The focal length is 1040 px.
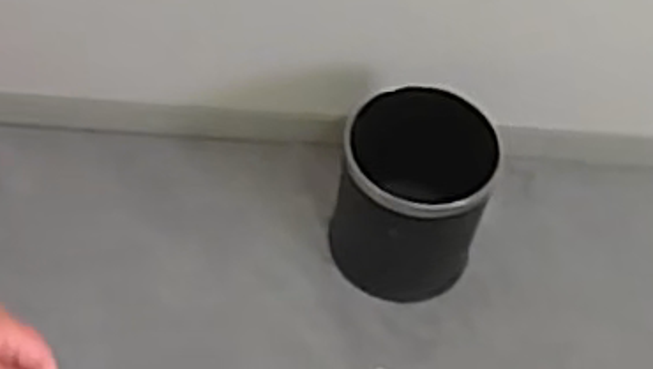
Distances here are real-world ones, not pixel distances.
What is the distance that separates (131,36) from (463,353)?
2.375 feet

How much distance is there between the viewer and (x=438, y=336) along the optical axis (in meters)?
1.642

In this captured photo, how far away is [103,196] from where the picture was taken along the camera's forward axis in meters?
1.719

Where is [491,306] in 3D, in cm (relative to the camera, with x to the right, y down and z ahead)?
(25.4, 18.8, 166.8)

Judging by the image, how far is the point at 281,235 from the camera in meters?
1.717

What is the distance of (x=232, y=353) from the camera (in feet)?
5.281

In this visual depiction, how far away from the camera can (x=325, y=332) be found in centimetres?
163.7

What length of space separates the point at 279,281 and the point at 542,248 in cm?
44.0

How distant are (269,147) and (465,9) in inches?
15.65

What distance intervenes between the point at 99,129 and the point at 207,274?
12.71 inches

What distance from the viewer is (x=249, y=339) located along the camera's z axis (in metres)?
1.625

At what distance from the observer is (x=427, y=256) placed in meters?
1.620

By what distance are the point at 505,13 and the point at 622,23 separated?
0.603ft

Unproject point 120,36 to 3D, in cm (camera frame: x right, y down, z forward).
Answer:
(-33.5, -24.2, 166.9)

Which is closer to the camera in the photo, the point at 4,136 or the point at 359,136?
the point at 359,136

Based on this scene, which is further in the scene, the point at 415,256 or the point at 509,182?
the point at 509,182

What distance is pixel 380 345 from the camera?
64.29 inches

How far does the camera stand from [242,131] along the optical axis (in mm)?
1780

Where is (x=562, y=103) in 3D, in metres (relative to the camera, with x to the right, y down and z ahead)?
(0.400, -0.140, 1.824)

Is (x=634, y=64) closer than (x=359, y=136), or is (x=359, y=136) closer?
(x=359, y=136)

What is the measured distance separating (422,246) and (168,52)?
0.526 m
